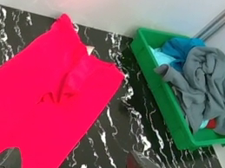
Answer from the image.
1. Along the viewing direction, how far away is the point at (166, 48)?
105.0 centimeters
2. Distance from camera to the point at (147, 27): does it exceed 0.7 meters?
yes
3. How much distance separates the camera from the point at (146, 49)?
95.5 centimeters
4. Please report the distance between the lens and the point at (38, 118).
66.7 centimeters
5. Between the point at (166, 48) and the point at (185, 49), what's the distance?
6.3 centimeters
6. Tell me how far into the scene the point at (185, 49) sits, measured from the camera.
101.0 centimeters
